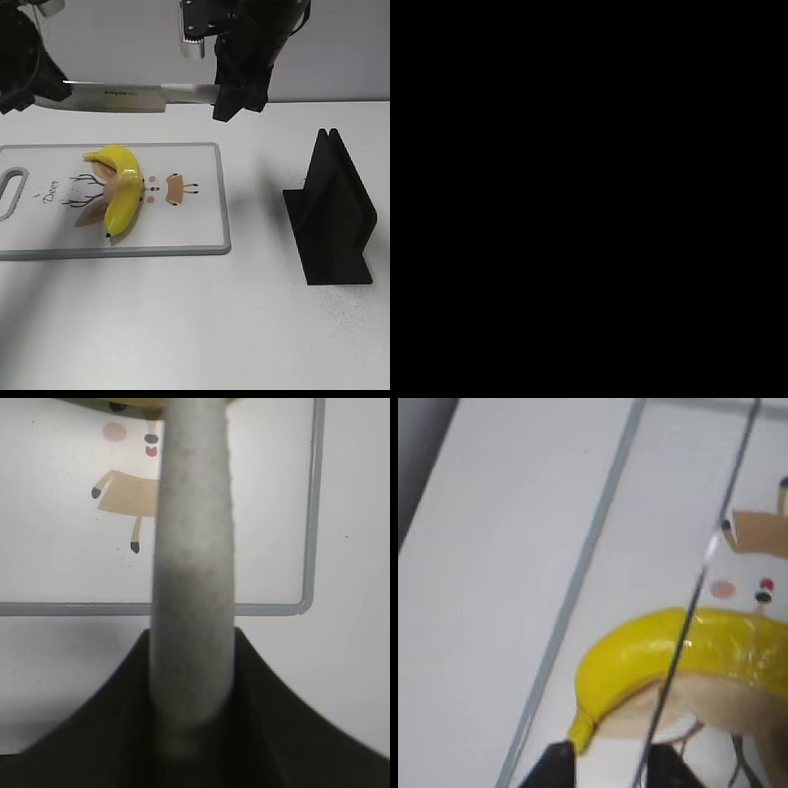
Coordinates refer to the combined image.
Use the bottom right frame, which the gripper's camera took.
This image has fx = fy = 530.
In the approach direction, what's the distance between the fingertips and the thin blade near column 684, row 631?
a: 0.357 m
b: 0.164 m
b
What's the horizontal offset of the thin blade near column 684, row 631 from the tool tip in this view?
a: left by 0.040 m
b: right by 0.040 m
b
